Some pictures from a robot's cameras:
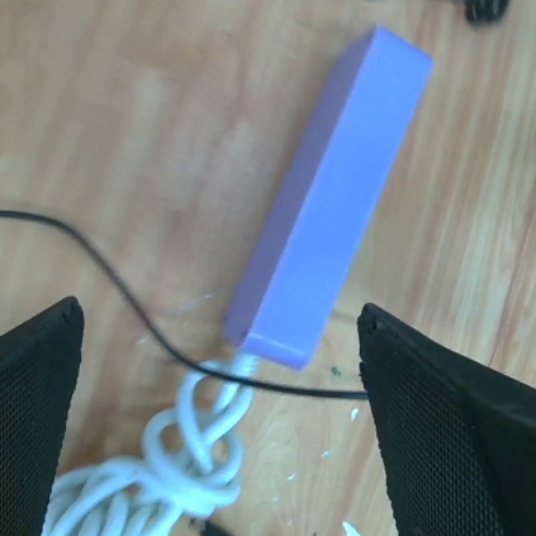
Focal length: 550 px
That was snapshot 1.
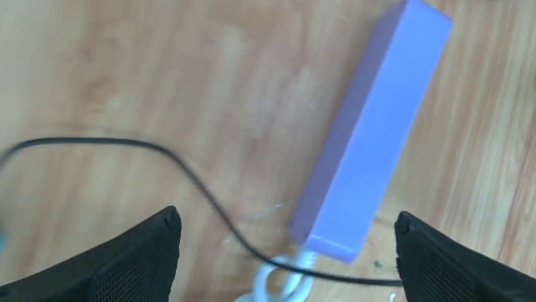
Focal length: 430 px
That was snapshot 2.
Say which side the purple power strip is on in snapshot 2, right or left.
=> right
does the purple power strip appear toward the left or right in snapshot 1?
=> right
